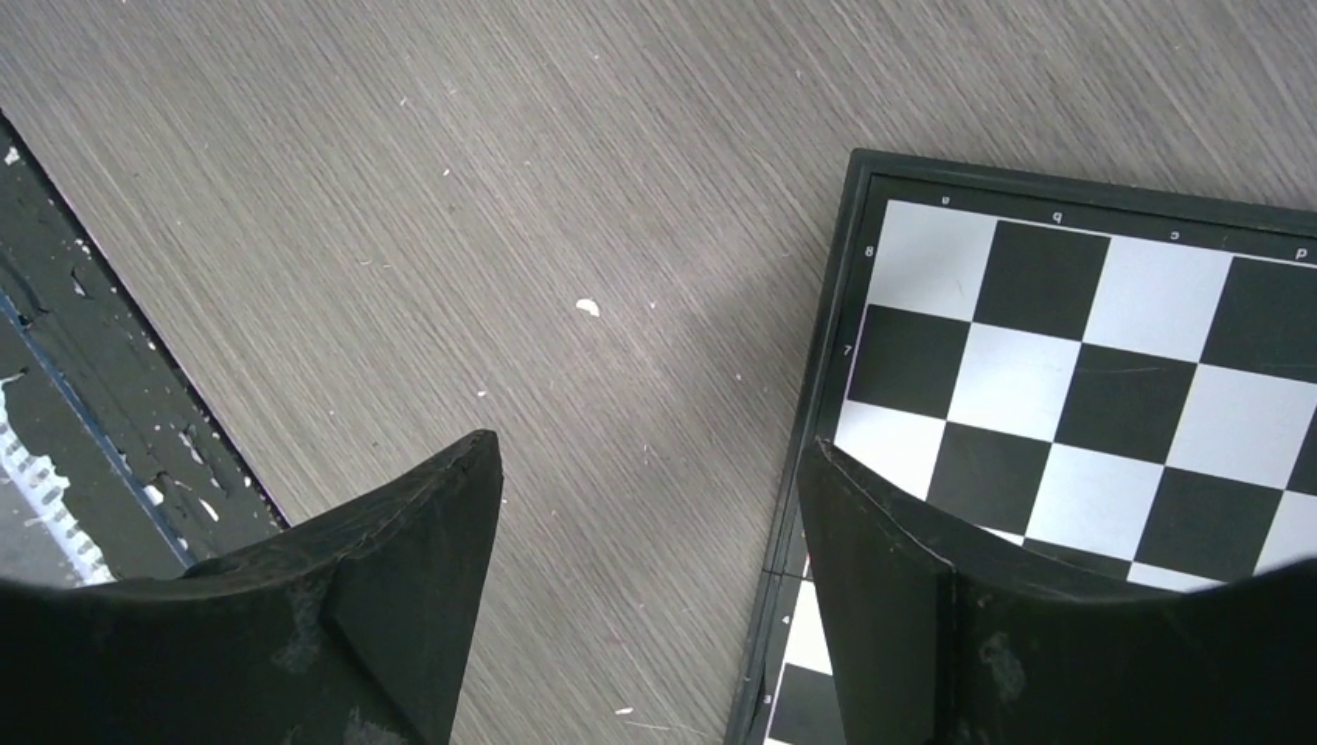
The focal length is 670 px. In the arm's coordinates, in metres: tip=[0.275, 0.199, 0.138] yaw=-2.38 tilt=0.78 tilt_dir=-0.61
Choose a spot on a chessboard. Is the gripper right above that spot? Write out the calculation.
Chessboard: pixel (1063, 376)
Spot straight below the gripper: (716, 378)
Gap right in the image ~ 0.120 m
Gap up in the image ~ 0.007 m
Image right, in the arm's axes = (cos(yaw), sin(yaw)) = (cos(-2.38), sin(-2.38)) = (-0.724, -0.690)
Image up, in the arm's axes = (-sin(yaw), cos(yaw)) = (0.690, -0.724)
Move = gap right * image right + gap up * image up = 0.120 * (-0.724, -0.690) + 0.007 * (0.690, -0.724) = (-0.082, -0.088) m
Goal = tip + move = (0.275, 0.199) + (-0.082, -0.088) = (0.193, 0.111) m
Distance to move = sqrt((-0.082)**2 + (-0.088)**2) = 0.120 m
Lined up (within 0.02 m)? 0.120 >= 0.02, so no
